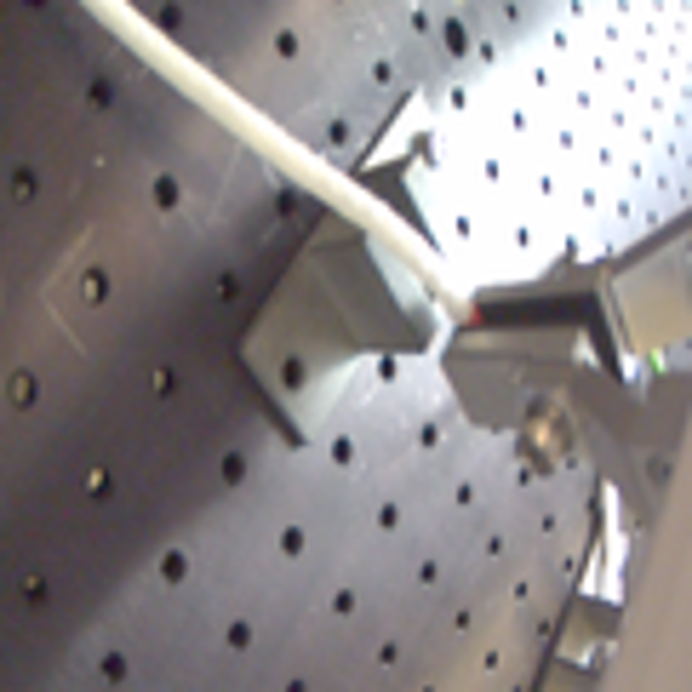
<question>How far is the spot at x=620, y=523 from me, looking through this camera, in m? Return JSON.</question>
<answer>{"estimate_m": 0.266}</answer>
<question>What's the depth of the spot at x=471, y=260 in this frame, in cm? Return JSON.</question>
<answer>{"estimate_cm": 20.3}</answer>
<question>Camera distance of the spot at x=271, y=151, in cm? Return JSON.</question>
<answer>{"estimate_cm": 13.3}</answer>
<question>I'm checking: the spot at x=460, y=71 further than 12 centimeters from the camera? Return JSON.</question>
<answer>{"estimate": true}</answer>
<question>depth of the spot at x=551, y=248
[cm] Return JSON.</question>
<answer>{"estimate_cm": 23.2}</answer>
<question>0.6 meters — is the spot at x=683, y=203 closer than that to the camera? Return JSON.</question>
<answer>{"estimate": true}</answer>
